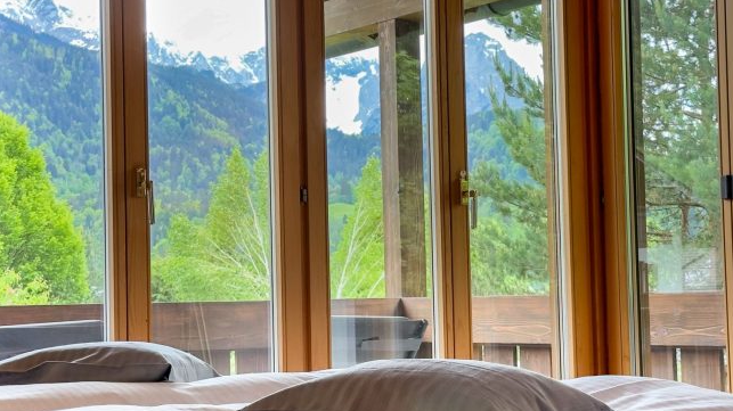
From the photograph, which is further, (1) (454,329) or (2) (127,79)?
(1) (454,329)

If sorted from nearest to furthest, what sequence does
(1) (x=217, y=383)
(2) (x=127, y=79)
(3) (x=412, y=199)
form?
(1) (x=217, y=383)
(2) (x=127, y=79)
(3) (x=412, y=199)

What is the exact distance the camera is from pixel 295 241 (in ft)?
11.5

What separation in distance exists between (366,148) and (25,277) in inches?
50.5

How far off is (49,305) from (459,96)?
1672 millimetres

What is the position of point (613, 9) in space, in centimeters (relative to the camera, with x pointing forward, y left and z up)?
(404, -95, 75)

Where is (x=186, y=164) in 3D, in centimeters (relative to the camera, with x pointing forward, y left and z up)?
(329, 57, 13)

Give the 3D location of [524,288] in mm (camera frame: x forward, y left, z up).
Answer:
(3977, -601, -316)

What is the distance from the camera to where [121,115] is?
3.15m

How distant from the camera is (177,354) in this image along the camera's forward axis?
233 cm

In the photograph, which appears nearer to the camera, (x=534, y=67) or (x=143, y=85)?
(x=143, y=85)

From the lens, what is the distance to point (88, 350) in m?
2.21

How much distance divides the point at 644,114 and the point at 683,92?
7.1 inches

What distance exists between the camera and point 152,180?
321cm

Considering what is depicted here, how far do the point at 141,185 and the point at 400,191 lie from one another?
3.24ft

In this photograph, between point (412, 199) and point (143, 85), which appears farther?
point (412, 199)

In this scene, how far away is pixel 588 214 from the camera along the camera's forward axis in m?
4.10

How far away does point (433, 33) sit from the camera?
12.6 ft

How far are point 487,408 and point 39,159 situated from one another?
2077 millimetres

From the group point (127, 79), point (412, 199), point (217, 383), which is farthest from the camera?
point (412, 199)

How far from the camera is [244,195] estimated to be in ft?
11.2

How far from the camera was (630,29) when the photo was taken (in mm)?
4018

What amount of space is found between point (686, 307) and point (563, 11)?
48.5 inches
